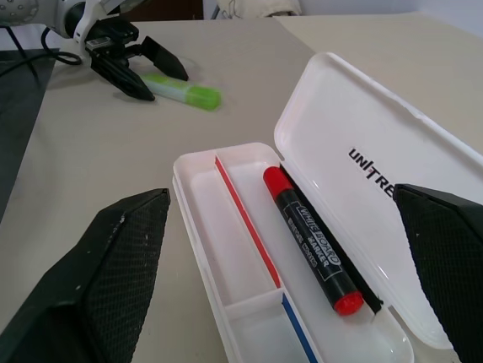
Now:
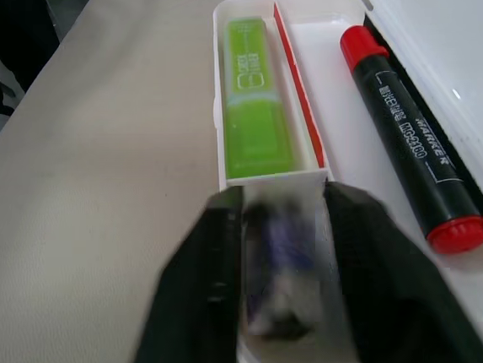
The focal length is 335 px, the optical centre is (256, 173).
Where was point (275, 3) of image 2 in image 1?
[216, 156]
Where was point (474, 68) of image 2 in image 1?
[351, 207]
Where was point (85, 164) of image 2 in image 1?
hidden
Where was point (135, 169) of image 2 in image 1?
hidden
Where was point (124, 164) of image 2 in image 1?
hidden
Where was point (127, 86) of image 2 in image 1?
hidden
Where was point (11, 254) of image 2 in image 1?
out of view
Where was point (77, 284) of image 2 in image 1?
out of view
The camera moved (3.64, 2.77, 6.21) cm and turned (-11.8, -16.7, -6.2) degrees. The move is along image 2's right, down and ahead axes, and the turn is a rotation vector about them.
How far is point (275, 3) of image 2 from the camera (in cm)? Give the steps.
In image 1: (216, 156)
Lens distortion: small
Corrected for the turn = (216, 156) rotated by (11.8, 16.7, 6.2) degrees = (321, 85)
Disparity in y = 85 - 3 = 82 px
Pixels from centre = 85 - 173 = -88 px
Depth = (focal length * move down - pixels from centre * move ahead) / disparity = (335 * 2.77 - (-88) * 6.21) / 82 = (927.95 - (-546.48)) / 82 = 1474.43 / 82 = 18.0 cm
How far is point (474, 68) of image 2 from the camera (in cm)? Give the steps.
In image 1: (351, 207)
Lens distortion: small
Corrected for the turn = (351, 207) rotated by (11.8, 16.7, 6.2) degrees = (468, 155)
Disparity in y = 155 - 68 = 87 px
Pixels from centre = 155 - 173 = -18 px
Depth = (focal length * move down - pixels from centre * move ahead) / disparity = (335 * 2.77 - (-18) * 6.21) / 87 = (927.95 - (-111.78)) / 87 = 1039.73 / 87 = 12.0 cm
